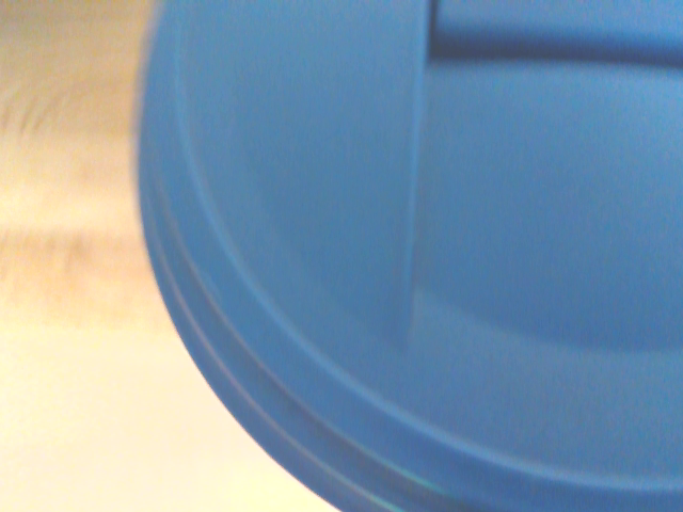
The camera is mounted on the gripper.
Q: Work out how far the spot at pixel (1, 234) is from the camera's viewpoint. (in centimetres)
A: 28.5 cm
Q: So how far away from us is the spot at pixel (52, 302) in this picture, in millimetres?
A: 279 mm
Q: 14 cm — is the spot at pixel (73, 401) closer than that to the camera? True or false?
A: false
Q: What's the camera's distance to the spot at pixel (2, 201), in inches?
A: 11.3 in
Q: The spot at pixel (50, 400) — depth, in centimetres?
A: 27.1 cm
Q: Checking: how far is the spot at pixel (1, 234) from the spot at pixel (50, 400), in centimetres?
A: 7.6 cm
